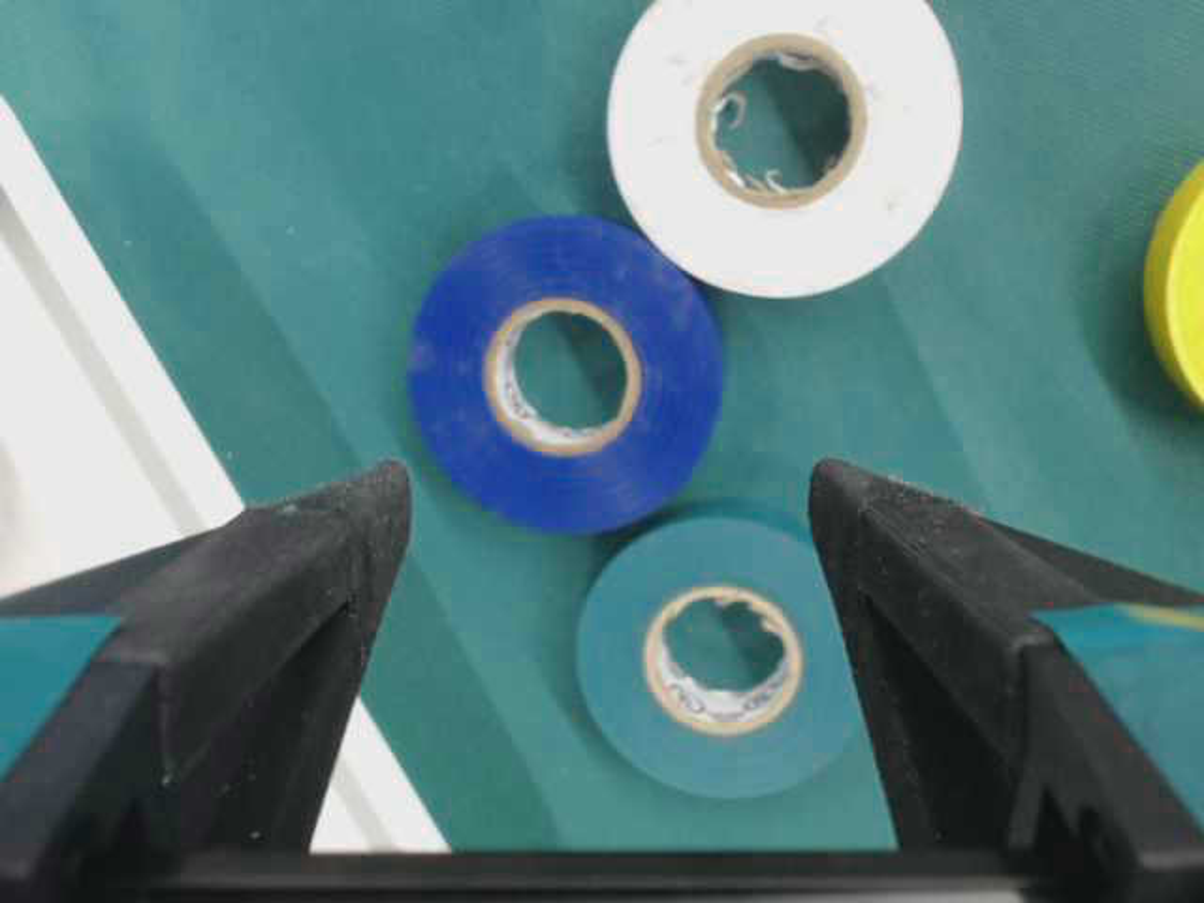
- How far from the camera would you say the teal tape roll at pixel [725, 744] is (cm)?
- Maybe 29.1 cm.
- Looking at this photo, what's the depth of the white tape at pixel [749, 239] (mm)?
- Roughly 266 mm.
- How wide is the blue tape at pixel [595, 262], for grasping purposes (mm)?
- That'd be about 73 mm.
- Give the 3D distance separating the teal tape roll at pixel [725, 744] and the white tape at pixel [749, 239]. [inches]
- Somewhere around 4.8 in.
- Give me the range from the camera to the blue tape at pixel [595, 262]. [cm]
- Looks like 27.3 cm.
